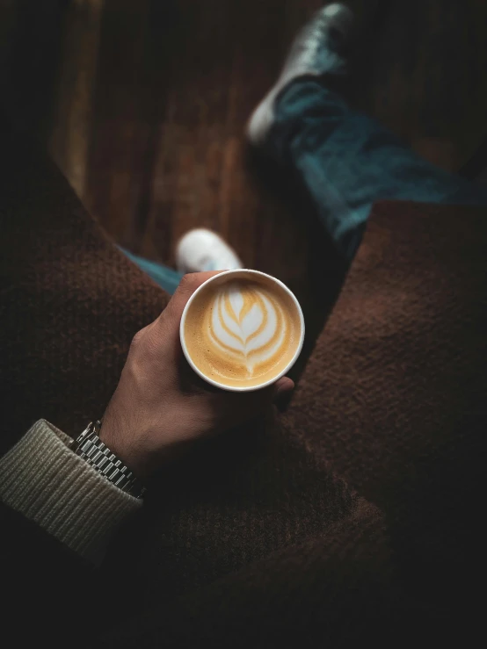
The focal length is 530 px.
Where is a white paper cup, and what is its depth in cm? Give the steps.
Position in the image: (232, 277)
Edges: (238, 391), (245, 269)
Size in pixels = sqrt((245 - 238)**2 + (391 - 269)**2) = 122 px
Actual size ~ 8.8 cm
Distance from the camera = focal length * actual size / size in pixels = 530 * 8.8 / 122 = 38.2 cm
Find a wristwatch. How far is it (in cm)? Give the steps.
Position in the image: (105, 460)
Edges: (81, 434), (141, 497)
Size in pixels = sqrt((141 - 81)**2 + (497 - 434)**2) = 87 px
Actual size ~ 6.8 cm
Distance from the camera = focal length * actual size / size in pixels = 530 * 6.8 / 87 = 41.4 cm
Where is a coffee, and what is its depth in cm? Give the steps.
Position in the image: (243, 329)
Edges: (185, 351), (299, 308)
Size in pixels = sqrt((299 - 185)**2 + (351 - 308)**2) = 122 px
Actual size ~ 8.8 cm
Distance from the camera = focal length * actual size / size in pixels = 530 * 8.8 / 122 = 38.2 cm
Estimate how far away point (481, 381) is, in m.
0.475
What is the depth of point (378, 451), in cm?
46.9
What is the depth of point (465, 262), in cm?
49.7
